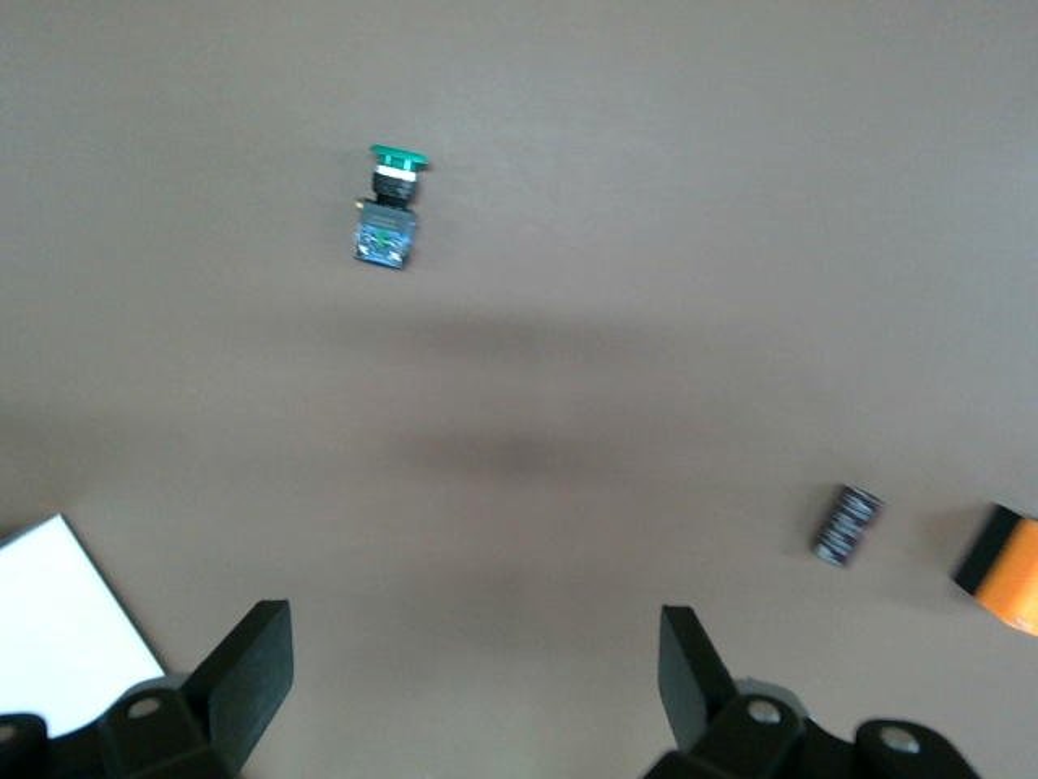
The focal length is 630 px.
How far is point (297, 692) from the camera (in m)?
0.555
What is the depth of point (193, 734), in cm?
10.2
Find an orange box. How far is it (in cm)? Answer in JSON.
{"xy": [1006, 568], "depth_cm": 49.1}
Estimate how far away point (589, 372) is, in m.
0.483
